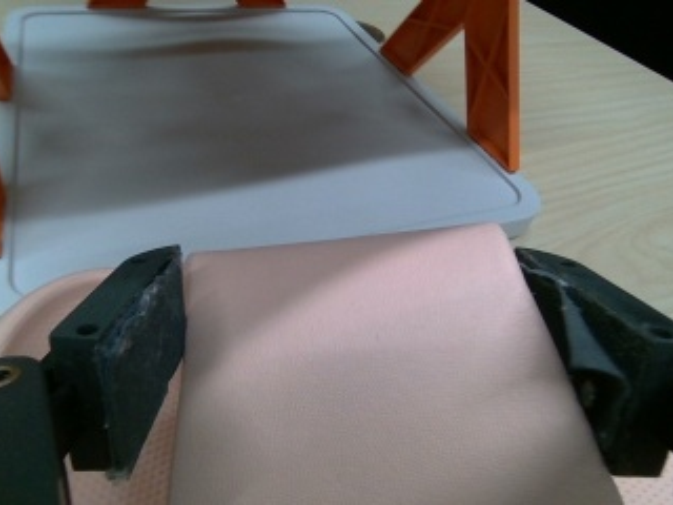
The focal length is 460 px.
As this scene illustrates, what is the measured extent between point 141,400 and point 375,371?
0.134 ft

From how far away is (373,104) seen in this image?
0.28 metres

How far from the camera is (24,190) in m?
0.18

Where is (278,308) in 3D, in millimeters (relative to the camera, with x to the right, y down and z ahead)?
(-12, 11, 90)

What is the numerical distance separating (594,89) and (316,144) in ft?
0.87

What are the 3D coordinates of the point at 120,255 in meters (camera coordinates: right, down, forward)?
(-0.081, 0.001, 0.166)

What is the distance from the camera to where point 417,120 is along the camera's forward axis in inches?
10.62

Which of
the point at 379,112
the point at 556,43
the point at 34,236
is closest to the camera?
the point at 34,236

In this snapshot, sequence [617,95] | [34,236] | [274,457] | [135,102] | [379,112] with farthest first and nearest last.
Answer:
[617,95] > [379,112] > [135,102] > [34,236] > [274,457]

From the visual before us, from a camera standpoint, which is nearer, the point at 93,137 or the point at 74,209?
the point at 74,209

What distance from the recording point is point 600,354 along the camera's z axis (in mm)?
78

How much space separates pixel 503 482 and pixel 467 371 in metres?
0.02

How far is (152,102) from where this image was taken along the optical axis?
0.24m

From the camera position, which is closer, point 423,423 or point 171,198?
point 423,423

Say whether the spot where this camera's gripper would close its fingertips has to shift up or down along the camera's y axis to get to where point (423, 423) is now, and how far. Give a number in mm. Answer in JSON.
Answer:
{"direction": "down", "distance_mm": 21}

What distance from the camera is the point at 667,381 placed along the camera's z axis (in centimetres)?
7.1

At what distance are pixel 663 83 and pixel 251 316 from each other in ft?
1.52

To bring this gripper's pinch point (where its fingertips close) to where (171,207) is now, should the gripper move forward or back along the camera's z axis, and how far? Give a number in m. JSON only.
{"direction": "forward", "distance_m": 0.075}

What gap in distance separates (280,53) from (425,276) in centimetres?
25.6

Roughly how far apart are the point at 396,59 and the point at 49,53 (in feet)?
0.71

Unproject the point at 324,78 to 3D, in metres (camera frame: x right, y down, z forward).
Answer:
(-0.008, -0.110, 0.288)

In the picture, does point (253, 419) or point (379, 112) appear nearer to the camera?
point (253, 419)

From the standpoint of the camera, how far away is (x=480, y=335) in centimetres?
8.6

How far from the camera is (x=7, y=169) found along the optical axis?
18.6 centimetres

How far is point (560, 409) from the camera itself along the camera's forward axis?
7.7cm

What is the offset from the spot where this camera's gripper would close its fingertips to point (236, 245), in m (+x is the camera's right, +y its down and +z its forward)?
(-0.042, -0.010, 0.067)

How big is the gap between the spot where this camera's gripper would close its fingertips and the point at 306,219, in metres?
0.09
